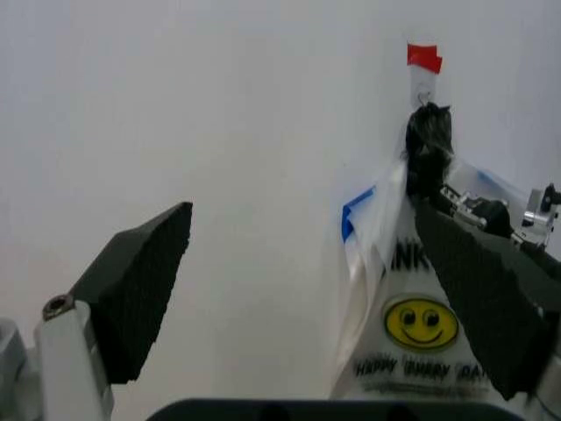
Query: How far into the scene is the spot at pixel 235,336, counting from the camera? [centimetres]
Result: Estimated at 46.5 centimeters.
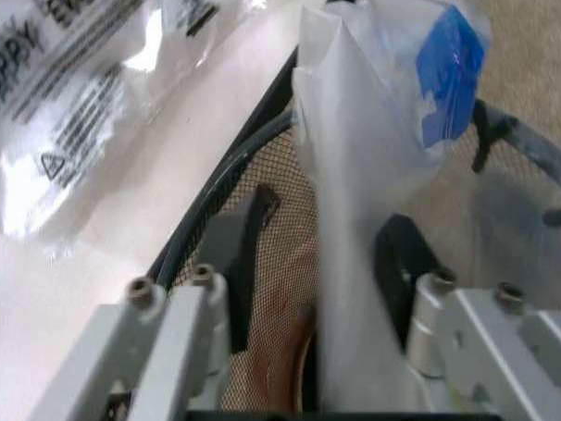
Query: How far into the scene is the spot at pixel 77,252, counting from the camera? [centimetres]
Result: Estimated at 37.2 centimeters.
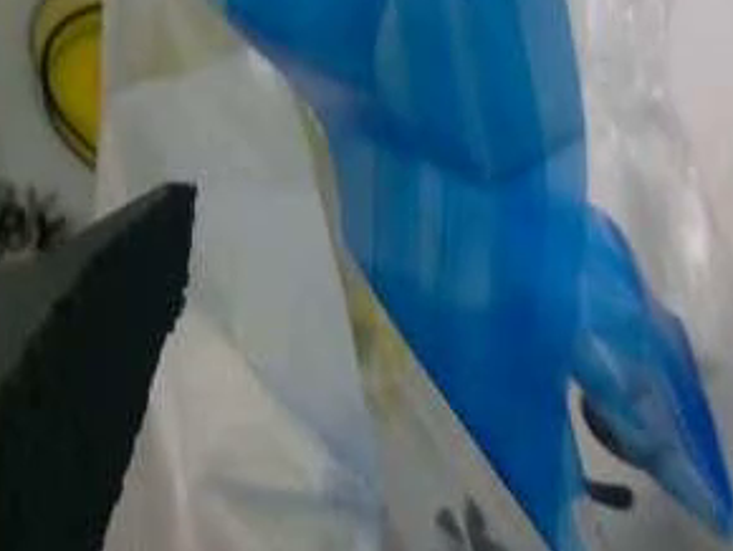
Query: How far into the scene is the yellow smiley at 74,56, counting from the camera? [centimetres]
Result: Estimated at 30.8 centimeters.
